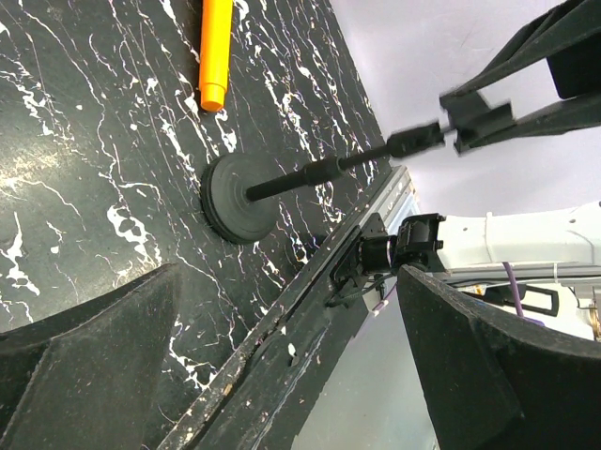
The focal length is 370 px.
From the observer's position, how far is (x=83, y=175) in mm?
313

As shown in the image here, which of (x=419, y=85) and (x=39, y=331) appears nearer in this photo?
(x=39, y=331)

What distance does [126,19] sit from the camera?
1.188ft

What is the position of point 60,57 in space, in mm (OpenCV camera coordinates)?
(-200, -146, 311)

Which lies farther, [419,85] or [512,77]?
[419,85]

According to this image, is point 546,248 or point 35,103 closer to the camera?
point 35,103

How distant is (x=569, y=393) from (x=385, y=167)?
73.3 cm

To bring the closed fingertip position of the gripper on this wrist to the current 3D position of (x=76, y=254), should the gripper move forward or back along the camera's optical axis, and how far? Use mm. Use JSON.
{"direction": "forward", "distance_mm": 151}

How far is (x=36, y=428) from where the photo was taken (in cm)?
6.7

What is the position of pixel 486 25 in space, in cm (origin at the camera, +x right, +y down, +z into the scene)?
(32.0, -33.5, 60.1)

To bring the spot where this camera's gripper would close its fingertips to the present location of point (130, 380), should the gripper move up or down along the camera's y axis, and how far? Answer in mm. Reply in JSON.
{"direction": "down", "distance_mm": 25}

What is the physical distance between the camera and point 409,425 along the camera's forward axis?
0.696 metres

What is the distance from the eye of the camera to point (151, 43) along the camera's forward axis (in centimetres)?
38.0

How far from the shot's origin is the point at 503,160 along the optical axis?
0.717 m

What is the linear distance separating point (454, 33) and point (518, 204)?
1.195 feet

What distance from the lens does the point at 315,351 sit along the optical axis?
514mm

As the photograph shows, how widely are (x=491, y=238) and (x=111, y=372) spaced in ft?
1.623

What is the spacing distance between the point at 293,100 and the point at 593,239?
1.378ft

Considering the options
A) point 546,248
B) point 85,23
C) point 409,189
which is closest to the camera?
point 85,23

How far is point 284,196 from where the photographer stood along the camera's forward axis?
1.662 feet

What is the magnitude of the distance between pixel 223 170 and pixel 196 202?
0.151 feet

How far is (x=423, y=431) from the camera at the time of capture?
733mm

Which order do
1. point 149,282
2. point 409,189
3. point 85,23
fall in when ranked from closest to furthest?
1. point 149,282
2. point 85,23
3. point 409,189

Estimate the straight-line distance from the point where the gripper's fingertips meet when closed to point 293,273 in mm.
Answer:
355

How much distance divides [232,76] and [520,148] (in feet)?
1.829

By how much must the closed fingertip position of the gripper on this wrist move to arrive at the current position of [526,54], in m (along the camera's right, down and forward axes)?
(0.142, -0.122, 0.069)

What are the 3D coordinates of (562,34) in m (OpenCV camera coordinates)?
(0.153, -0.110, 0.207)
